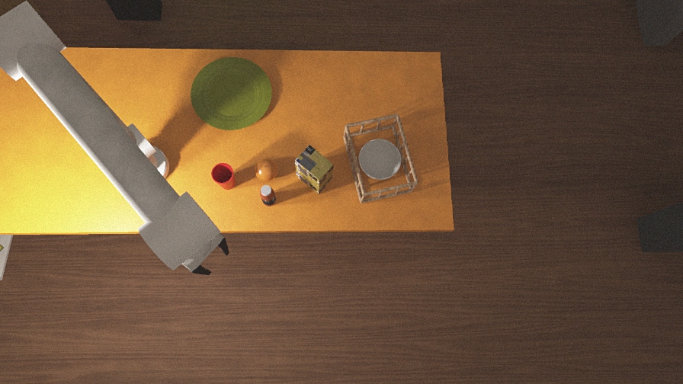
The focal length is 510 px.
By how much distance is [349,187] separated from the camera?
1628mm

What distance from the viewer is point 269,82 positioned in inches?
66.61

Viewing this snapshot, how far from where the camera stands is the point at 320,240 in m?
2.341

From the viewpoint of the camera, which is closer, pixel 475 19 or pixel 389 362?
pixel 389 362

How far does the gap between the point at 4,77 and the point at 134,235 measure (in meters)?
0.873

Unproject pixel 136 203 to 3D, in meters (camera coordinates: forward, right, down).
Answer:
(0.917, -0.372, 0.021)

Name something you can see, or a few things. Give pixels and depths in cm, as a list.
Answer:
- bowl [379, 159]: 165.5 cm
- cup [223, 175]: 159.6 cm
- bottle [267, 196]: 150.5 cm
- box [314, 169]: 147.2 cm

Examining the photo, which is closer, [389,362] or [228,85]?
[228,85]

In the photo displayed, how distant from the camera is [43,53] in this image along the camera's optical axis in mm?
919

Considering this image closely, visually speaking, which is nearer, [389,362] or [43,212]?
[43,212]

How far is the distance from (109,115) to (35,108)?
35.71 inches

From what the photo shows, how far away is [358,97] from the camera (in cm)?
171.4

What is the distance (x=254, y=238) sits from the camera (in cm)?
232.8

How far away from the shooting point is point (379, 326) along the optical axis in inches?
88.71

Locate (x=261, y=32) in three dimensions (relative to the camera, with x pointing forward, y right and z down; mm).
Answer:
(2611, -415, -824)

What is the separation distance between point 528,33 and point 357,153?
1574 mm

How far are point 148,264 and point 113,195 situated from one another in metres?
0.774

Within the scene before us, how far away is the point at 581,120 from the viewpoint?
257.8 centimetres
